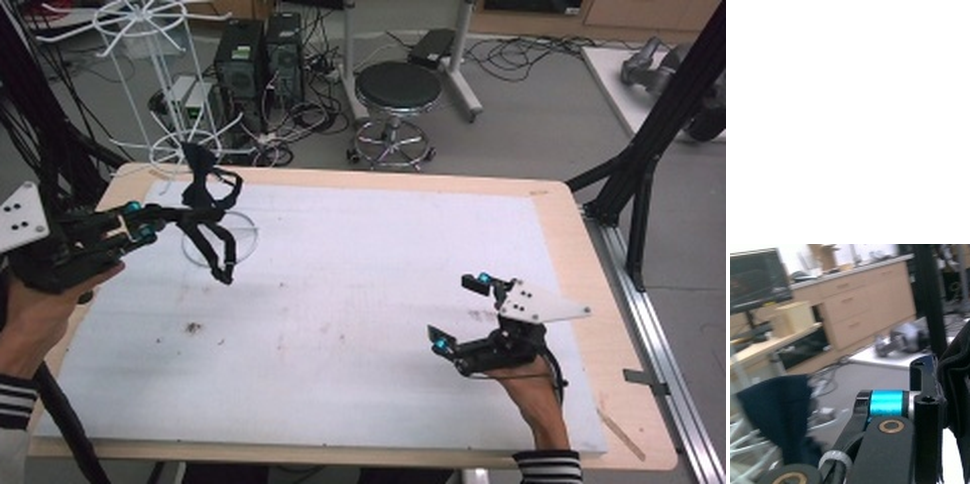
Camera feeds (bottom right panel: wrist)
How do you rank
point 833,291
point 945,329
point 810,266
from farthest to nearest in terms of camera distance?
point 810,266 → point 833,291 → point 945,329

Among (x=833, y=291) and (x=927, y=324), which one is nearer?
(x=927, y=324)

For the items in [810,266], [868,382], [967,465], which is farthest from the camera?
[810,266]

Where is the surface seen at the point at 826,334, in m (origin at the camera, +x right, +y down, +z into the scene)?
(-0.225, -0.300, 3.181)

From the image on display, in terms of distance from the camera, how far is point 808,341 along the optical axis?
10.115ft

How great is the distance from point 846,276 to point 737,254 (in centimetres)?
148.4

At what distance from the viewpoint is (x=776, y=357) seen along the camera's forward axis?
2.090 metres

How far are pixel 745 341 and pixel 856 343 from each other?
5.522ft

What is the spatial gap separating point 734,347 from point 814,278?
1.514m

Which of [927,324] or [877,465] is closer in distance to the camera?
[877,465]

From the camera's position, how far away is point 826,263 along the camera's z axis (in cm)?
340.0

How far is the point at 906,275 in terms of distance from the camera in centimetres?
370.7

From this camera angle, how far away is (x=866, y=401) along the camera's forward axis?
0.300 feet

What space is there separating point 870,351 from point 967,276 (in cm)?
169.6

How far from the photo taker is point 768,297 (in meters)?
2.001

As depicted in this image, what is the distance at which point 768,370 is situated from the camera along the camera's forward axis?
210.3cm

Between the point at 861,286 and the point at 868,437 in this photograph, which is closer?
the point at 868,437

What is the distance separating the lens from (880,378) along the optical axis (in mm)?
2485

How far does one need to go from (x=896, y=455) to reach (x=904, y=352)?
276.4cm

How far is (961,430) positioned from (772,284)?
2.051 meters

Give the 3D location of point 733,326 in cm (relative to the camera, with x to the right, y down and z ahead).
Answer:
(-75.5, -24.7, 217.6)

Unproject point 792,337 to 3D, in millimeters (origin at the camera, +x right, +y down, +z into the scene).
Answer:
(-296, -142, 1694)

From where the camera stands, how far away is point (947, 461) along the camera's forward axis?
1.425ft
